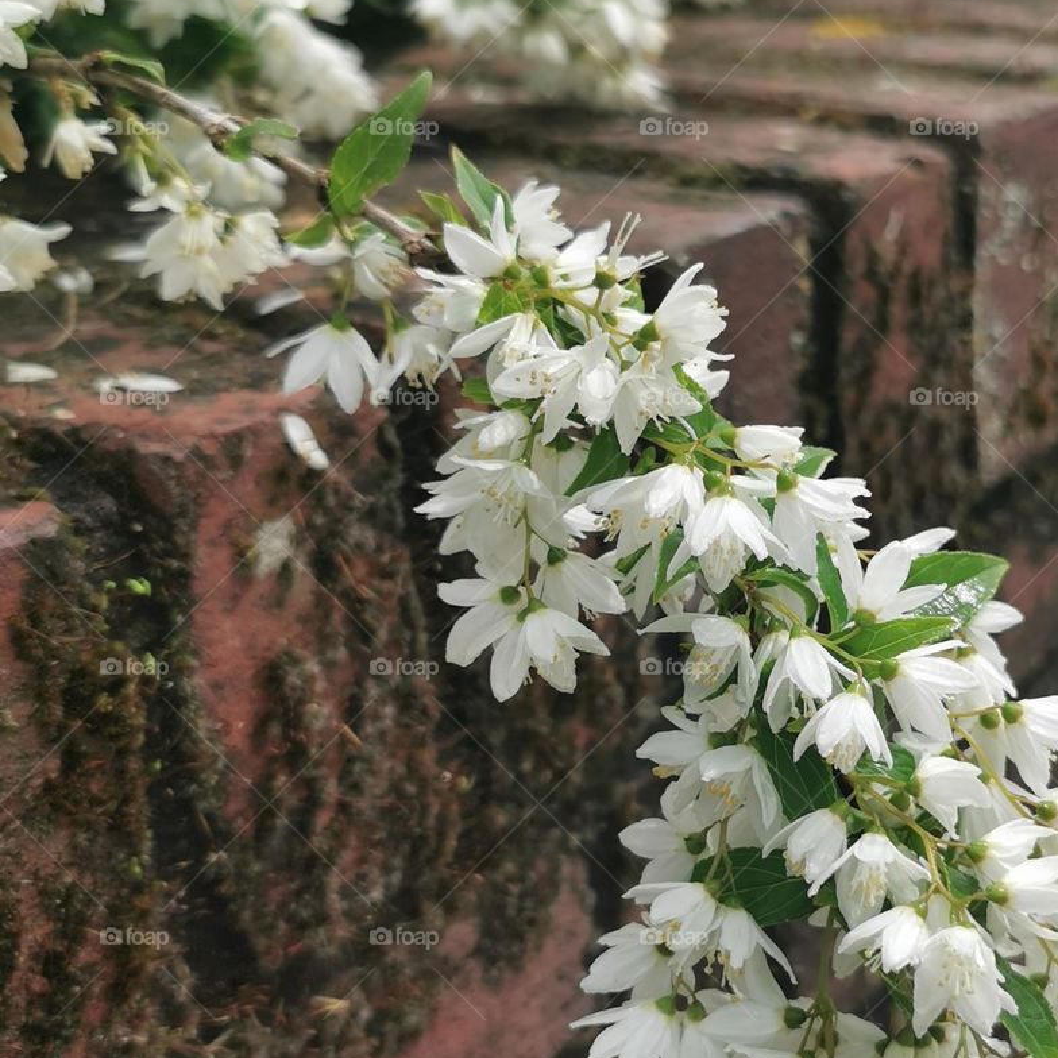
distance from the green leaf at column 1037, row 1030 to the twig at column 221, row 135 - 19.6 cm
